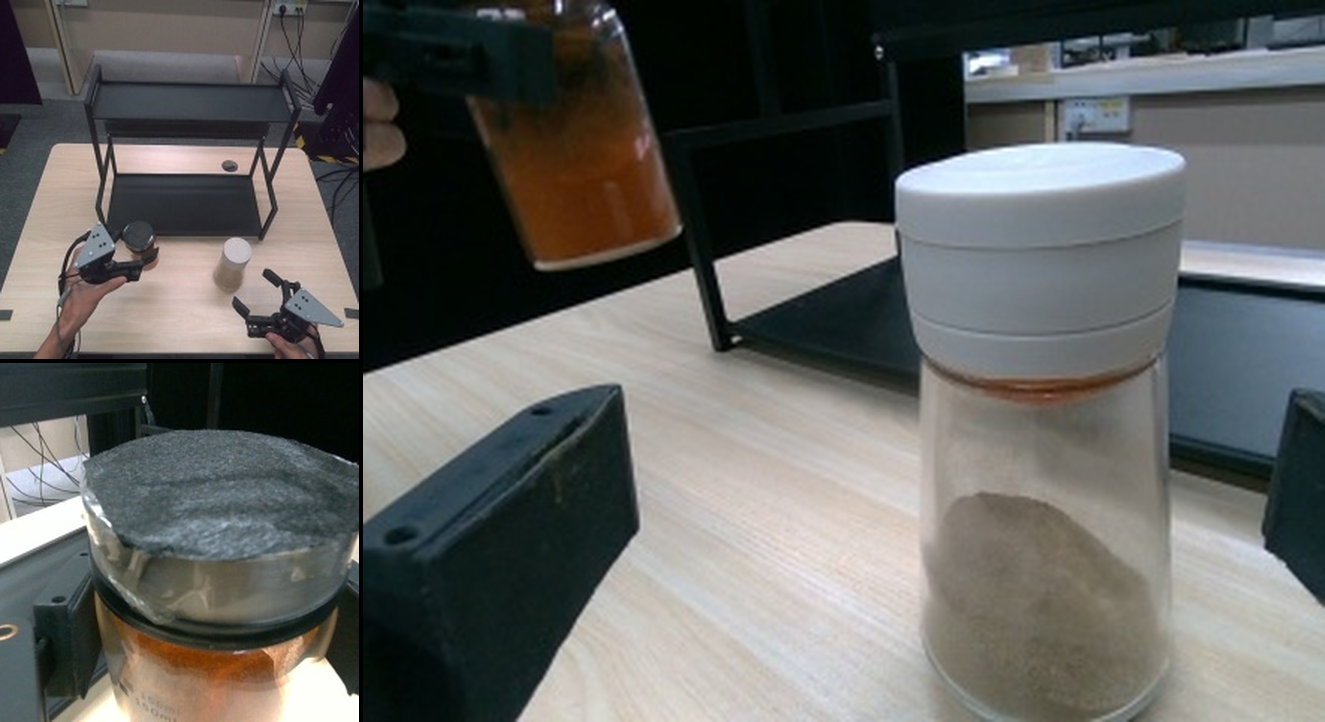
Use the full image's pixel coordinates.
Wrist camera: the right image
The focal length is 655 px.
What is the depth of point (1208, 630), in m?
0.185
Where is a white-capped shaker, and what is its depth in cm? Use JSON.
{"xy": [1041, 438], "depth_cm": 12.9}
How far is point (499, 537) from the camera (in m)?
0.063
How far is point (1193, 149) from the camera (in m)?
1.581
